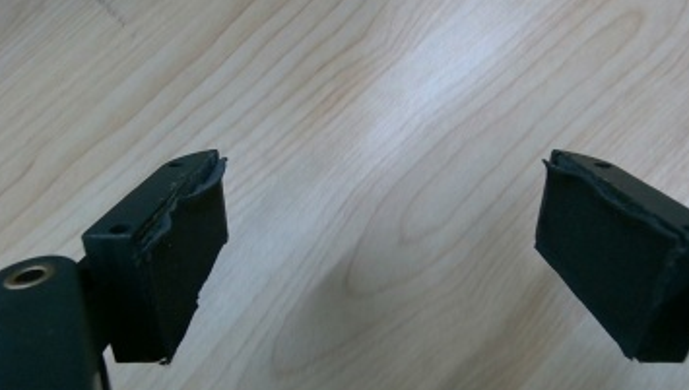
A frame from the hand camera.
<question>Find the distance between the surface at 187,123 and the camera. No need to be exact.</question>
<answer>16 centimeters</answer>
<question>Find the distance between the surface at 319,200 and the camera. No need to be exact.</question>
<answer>13 centimeters</answer>
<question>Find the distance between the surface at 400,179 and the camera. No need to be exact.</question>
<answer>13 centimeters</answer>
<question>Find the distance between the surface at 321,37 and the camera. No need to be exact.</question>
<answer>16 centimeters</answer>
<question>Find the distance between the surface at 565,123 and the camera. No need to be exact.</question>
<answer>12 centimeters</answer>
